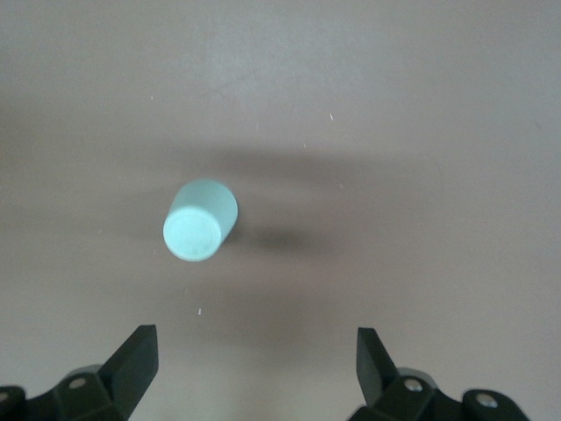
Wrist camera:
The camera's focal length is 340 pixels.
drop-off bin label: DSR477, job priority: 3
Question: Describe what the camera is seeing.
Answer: A light teal cup-like cylinder sits on a plain grey surface, with two black gripper fingers at the bottom of the view.

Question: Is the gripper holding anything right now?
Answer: No, the fingers are open with nothing between them.

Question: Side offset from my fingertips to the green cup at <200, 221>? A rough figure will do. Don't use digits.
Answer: Left by seven centimetres

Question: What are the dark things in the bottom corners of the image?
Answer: They're the black gripper fingers, with metal screws visible.

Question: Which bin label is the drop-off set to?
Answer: The drop-off bin label is DSR477.

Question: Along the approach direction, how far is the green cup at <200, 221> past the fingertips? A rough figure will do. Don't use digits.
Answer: Sixteen centimetres

